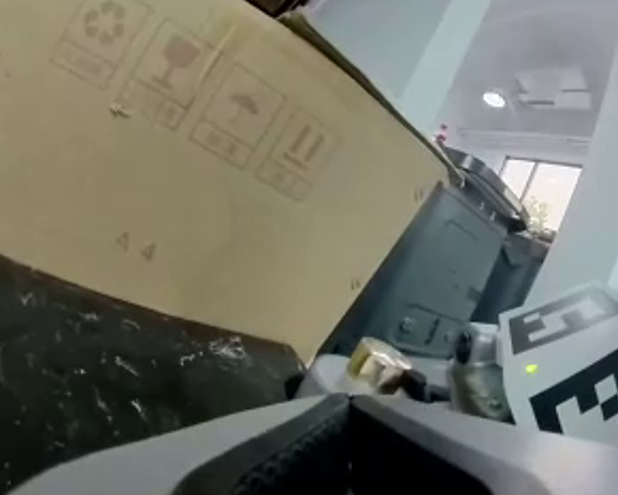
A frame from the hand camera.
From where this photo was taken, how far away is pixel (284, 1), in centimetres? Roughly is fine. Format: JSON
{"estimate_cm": 160}
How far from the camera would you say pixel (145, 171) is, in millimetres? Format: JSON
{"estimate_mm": 247}
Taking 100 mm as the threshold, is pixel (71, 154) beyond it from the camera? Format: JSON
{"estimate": true}
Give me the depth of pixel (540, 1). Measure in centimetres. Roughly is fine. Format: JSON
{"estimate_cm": 317}
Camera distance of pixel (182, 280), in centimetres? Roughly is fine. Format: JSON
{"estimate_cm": 30}
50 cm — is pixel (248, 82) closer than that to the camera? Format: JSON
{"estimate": true}
